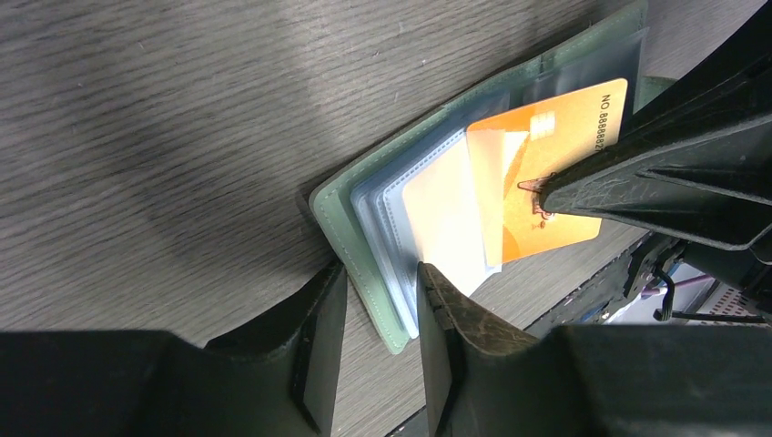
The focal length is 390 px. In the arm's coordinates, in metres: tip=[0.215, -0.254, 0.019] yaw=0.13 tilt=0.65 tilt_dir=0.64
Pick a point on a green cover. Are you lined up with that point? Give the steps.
Green cover: at (330, 204)
Going straight down, the gripper lands at: (377, 268)
Gap right in the image ≈ -0.015 m
Gap up in the image ≈ 0.032 m
Image right, in the arm's axes = (cos(yaw), sin(yaw)) = (cos(0.13), sin(0.13)) = (0.992, 0.130)
Image up, in the arm's axes = (-sin(yaw), cos(yaw)) = (-0.130, 0.992)
Move = gap right × image right + gap up × image up = -0.015 × (0.992, 0.130) + 0.032 × (-0.130, 0.992) = (-0.019, 0.030) m
Goal = tip + move = (0.215, -0.254) + (-0.019, 0.030) = (0.196, -0.224) m
Length of the move = √((-0.019)² + 0.030²) = 0.036 m
Lined up (within 0.02 m)? 0.036 ≥ 0.02, so no
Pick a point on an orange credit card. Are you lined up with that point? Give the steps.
Orange credit card: at (529, 141)
Going straight down, the gripper lands at: (377, 268)
Gap right in the image ≈ 0.060 m
Gap up in the image ≈ 0.043 m
Image right, in the arm's axes = (cos(yaw), sin(yaw)) = (cos(0.13), sin(0.13)) = (0.992, 0.130)
Image up, in the arm's axes = (-sin(yaw), cos(yaw)) = (-0.130, 0.992)
Move = gap right × image right + gap up × image up = 0.060 × (0.992, 0.130) + 0.043 × (-0.130, 0.992) = (0.054, 0.050) m
Goal = tip + move = (0.215, -0.254) + (0.054, 0.050) = (0.269, -0.204) m
Length of the move = √(0.054² + 0.050²) = 0.074 m
Lined up (within 0.02 m)? 0.074 ≥ 0.02, so no
